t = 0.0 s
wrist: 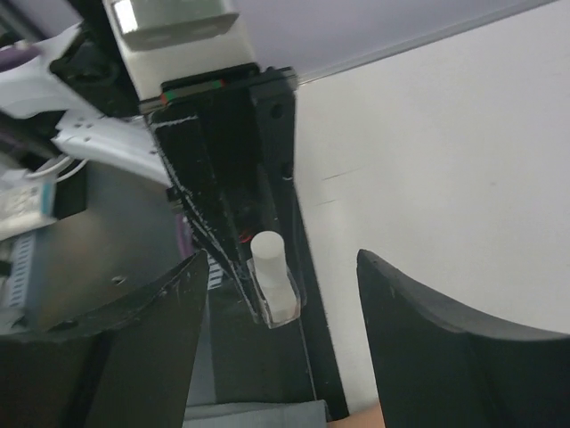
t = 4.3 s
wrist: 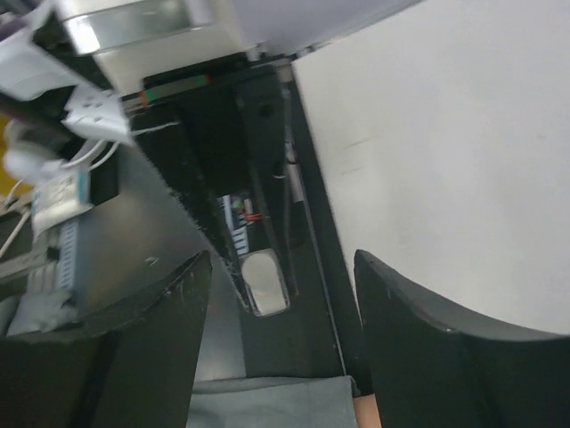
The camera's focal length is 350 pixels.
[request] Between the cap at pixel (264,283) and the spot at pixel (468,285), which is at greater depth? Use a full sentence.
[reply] Between the cap at pixel (264,283) and the spot at pixel (468,285), the more distant from the lens is the spot at pixel (468,285).
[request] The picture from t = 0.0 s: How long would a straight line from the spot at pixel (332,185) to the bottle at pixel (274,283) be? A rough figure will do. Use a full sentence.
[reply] The segment joining the spot at pixel (332,185) and the bottle at pixel (274,283) has a length of 15 inches.
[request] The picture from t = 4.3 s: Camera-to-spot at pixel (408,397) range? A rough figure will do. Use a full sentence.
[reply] From the lens, the spot at pixel (408,397) is about 3 inches away.
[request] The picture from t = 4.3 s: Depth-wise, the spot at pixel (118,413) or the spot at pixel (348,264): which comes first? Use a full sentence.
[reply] Depth-wise, of the spot at pixel (118,413) and the spot at pixel (348,264), the nearer is the spot at pixel (118,413).
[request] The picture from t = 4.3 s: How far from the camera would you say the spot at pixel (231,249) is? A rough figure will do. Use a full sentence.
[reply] The camera is separated from the spot at pixel (231,249) by 8 inches.
